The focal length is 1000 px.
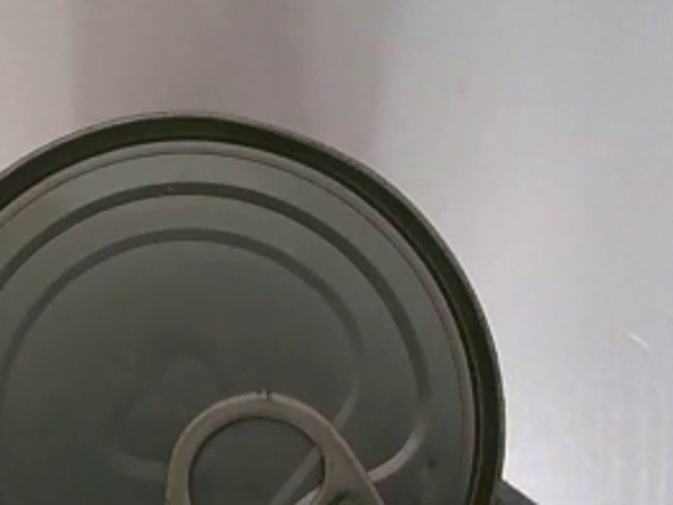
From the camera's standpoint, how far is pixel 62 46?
0.787ft

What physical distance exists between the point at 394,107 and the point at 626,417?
10.0 cm

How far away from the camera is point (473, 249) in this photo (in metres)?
0.253

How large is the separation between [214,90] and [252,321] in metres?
0.123

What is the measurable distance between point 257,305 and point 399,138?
0.398 feet

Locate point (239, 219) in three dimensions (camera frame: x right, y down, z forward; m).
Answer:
(-0.014, -0.004, 0.137)

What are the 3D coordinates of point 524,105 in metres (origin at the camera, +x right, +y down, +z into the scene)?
(0.043, -0.034, 0.245)

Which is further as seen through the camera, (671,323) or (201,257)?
(671,323)

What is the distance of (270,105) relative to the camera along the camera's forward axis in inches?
9.61

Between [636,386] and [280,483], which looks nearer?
[280,483]

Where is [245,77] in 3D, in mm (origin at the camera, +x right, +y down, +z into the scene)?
(-23, -42, 242)

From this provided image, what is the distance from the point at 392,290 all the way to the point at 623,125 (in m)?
0.131

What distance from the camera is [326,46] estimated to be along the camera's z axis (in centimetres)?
24.1

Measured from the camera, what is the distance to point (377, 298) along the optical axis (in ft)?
0.442

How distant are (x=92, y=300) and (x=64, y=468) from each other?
23 mm

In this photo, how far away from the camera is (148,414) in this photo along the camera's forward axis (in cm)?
12.3

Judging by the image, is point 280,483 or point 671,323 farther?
point 671,323

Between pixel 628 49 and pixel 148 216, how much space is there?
146 mm

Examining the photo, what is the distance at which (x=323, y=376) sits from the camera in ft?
0.420

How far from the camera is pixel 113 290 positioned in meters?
0.130

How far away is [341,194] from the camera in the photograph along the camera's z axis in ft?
0.455
